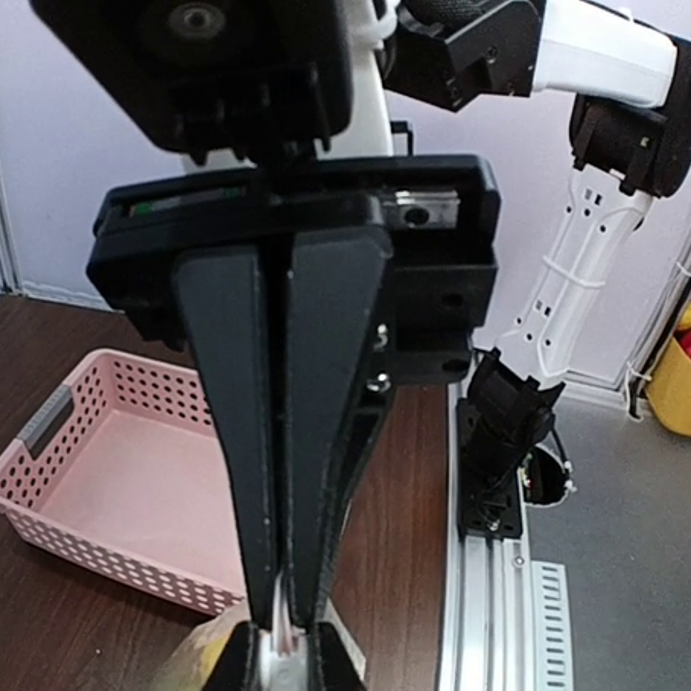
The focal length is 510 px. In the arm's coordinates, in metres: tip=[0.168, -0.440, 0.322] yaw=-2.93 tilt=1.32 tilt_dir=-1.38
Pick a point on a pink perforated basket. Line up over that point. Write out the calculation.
Pink perforated basket: at (111, 481)
Spot straight below the gripper: (284, 645)
Error right in the picture ≈ -0.157 m
Error up in the picture ≈ 0.277 m
Picture right, in the arm's axes = (cos(yaw), sin(yaw)) = (cos(-2.93), sin(-2.93)) = (-0.978, -0.210)
Picture up, in the arm's axes = (-sin(yaw), cos(yaw)) = (0.210, -0.978)
Move = error right * picture right + error up * picture up = -0.157 * (-0.978, -0.210) + 0.277 * (0.210, -0.978) = (0.212, -0.238) m
Goal = tip + move = (0.168, -0.440) + (0.212, -0.238) = (0.380, -0.678) m
Length of the move = sqrt(0.212^2 + (-0.238)^2) = 0.319 m
Lined up before the move (within 0.02 m)? 0.319 >= 0.02, so no
